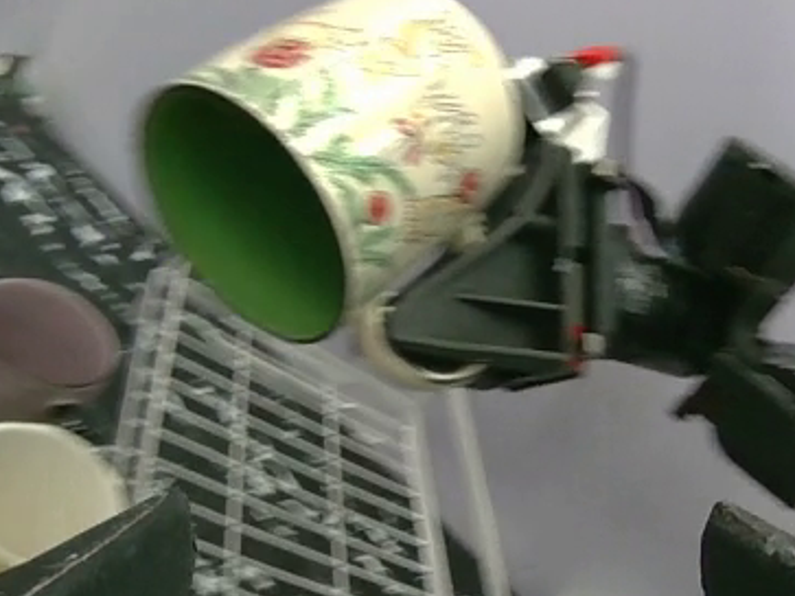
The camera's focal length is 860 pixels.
Quick sanity check: is the pale yellow cup @ [18, 487] closer than 70cm to the end effector tips? -> Yes
